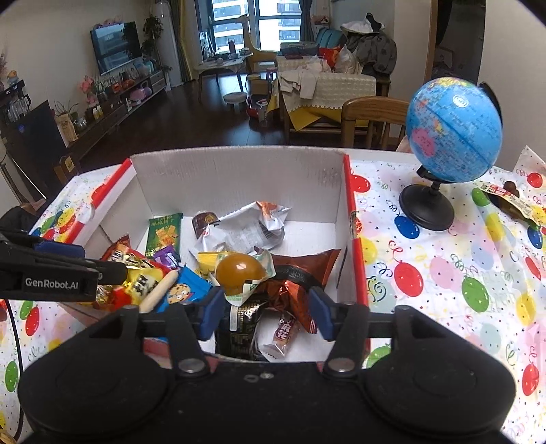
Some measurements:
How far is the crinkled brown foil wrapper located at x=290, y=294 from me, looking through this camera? Roughly 0.207 metres
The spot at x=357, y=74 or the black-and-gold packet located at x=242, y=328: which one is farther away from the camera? The spot at x=357, y=74
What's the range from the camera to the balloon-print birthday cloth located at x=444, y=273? Roughly 0.261 metres
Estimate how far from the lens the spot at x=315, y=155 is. Roughly 0.265 metres
